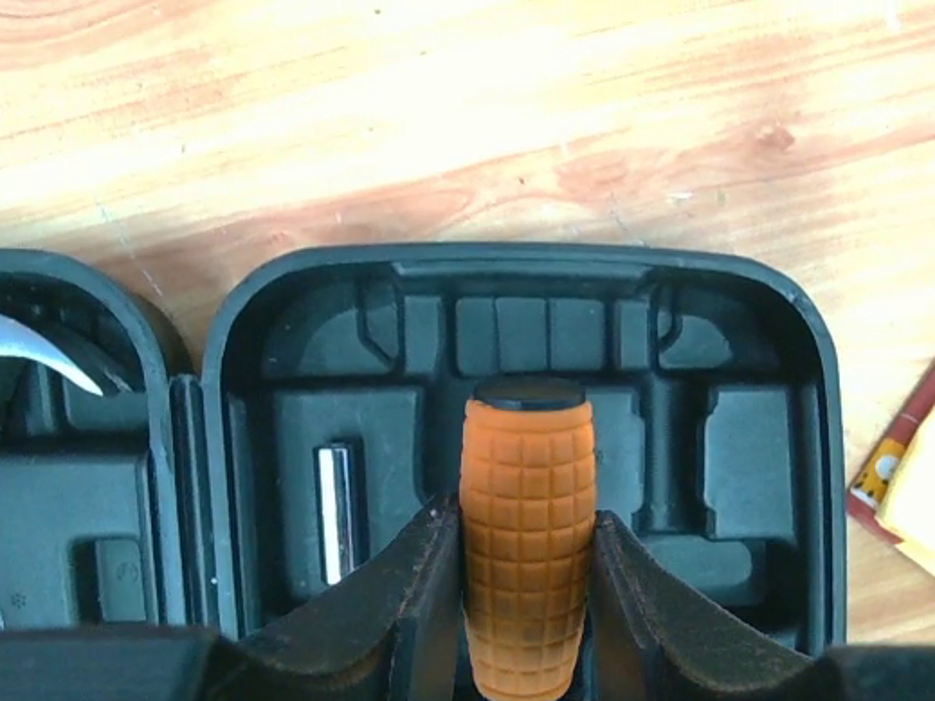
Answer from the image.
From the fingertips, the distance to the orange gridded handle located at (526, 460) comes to 0.029 metres.
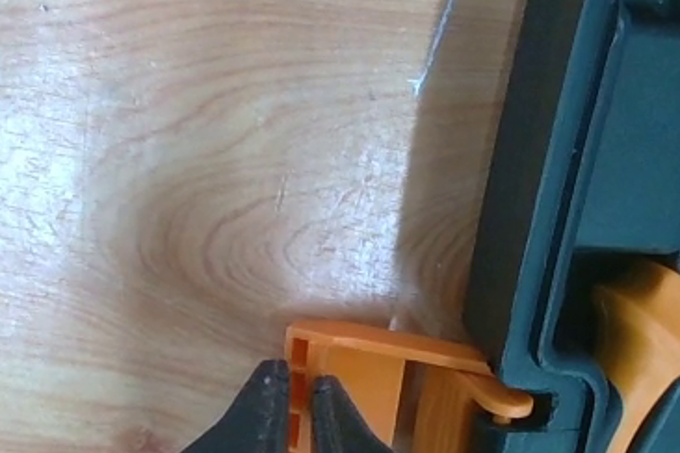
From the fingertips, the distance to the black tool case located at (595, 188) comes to 0.068 metres.
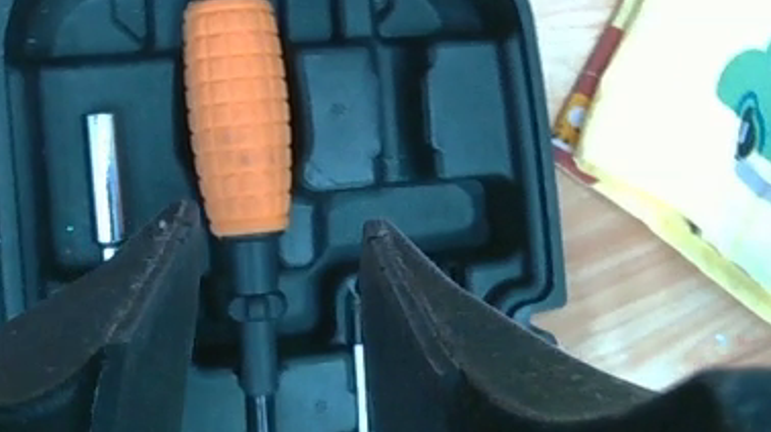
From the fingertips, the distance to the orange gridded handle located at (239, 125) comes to 0.059 metres.
